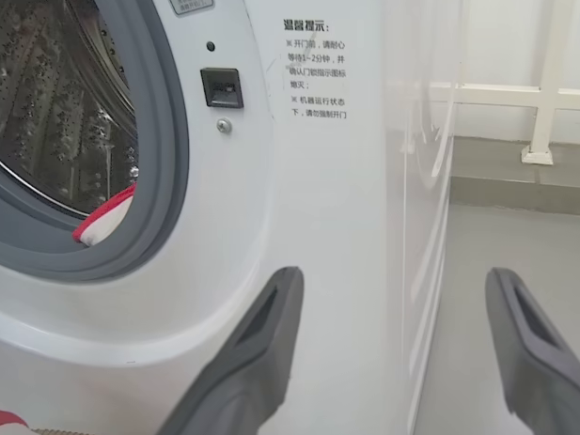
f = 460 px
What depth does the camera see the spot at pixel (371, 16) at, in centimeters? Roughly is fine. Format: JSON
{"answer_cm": 21}
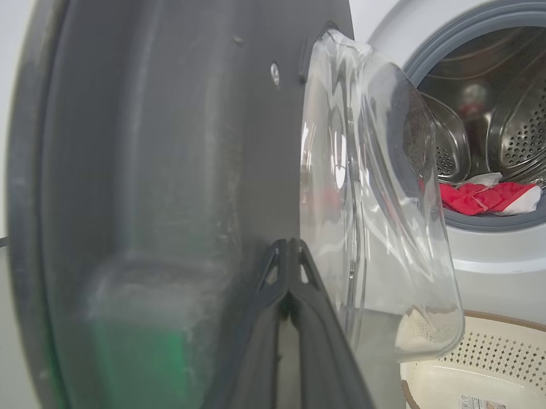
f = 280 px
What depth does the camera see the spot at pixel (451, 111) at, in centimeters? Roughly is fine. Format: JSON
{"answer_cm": 69}
